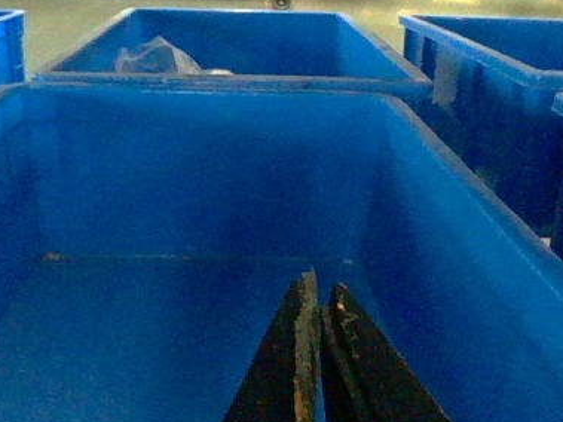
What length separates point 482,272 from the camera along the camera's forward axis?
29.6 centimetres

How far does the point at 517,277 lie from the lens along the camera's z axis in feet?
0.85

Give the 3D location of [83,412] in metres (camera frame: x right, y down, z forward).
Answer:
(-0.125, 0.127, 0.383)

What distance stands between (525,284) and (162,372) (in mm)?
260

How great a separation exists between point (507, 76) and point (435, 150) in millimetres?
243

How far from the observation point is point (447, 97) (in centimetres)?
77.4

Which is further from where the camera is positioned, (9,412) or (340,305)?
(9,412)

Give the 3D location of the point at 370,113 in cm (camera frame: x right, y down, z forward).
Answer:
(7.3, -8.2, 49.3)

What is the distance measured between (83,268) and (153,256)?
0.199ft

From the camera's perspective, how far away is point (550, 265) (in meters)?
0.25

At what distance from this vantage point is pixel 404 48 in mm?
934

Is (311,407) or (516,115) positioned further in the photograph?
(516,115)

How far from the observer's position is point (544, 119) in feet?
1.77

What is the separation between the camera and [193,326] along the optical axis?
46.3 centimetres

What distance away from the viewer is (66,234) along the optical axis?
0.53 meters

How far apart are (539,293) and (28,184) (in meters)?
0.40

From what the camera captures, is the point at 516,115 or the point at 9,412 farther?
the point at 516,115

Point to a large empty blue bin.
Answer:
(152, 173)
